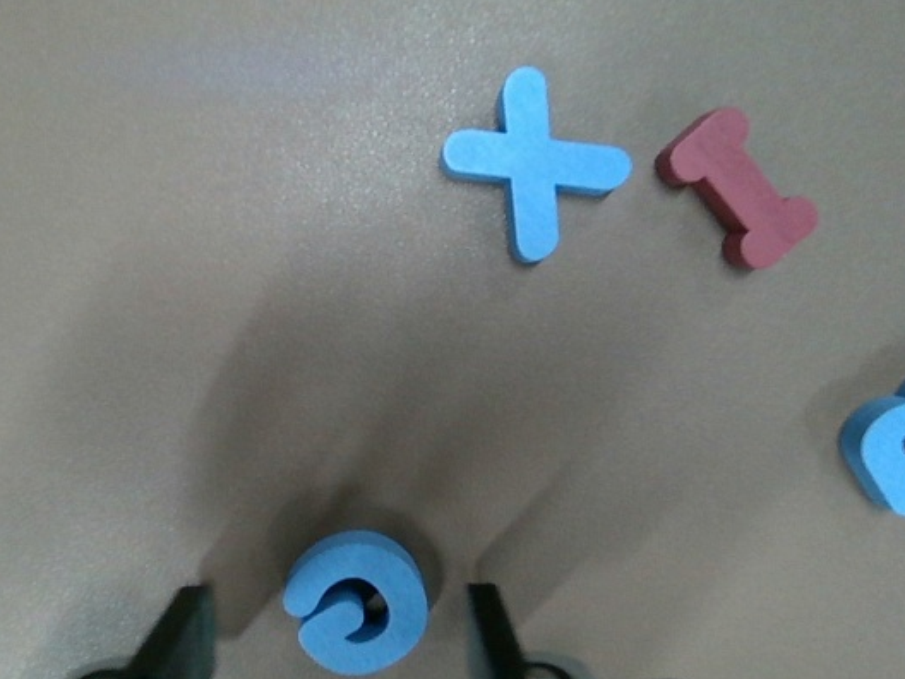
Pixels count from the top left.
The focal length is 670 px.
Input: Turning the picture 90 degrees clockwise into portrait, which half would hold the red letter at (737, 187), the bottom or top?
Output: bottom
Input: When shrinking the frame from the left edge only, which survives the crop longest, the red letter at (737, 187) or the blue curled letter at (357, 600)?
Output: the red letter
